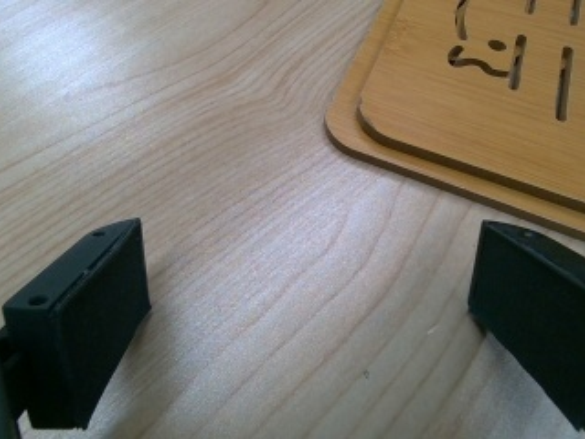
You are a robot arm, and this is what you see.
depth to the spot at (59,75): 13.4 cm
depth to the spot at (11,178): 11.4 cm
depth to the spot at (308,337): 9.6 cm
depth to the spot at (298,313): 9.9 cm
depth to the spot at (485,410): 9.0 cm
